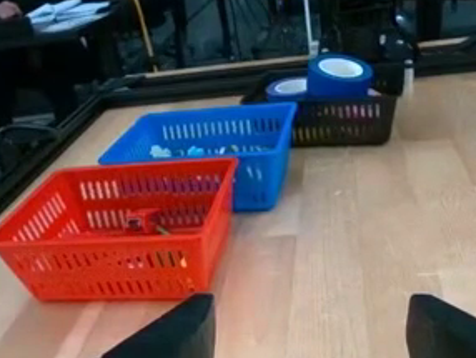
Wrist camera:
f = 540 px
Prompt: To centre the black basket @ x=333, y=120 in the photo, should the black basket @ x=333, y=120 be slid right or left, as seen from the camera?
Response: left

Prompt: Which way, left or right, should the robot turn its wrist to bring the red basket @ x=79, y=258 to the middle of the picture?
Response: left

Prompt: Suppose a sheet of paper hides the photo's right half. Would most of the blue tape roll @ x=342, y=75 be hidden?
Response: yes

